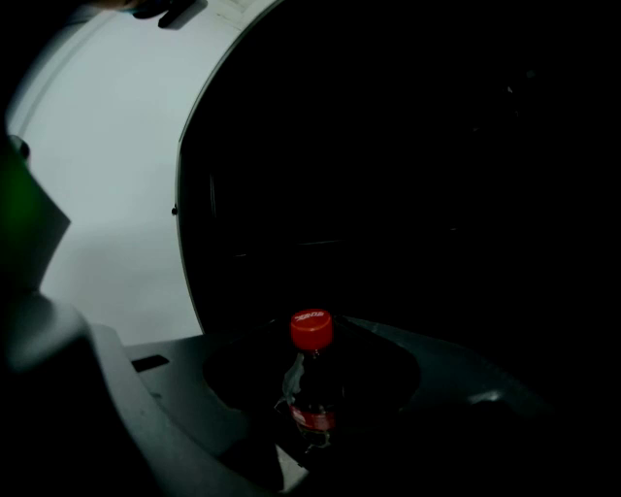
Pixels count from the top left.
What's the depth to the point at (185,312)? 38.6 centimeters
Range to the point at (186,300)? 38.7 centimeters
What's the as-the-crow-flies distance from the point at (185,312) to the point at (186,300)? 4.7 centimeters
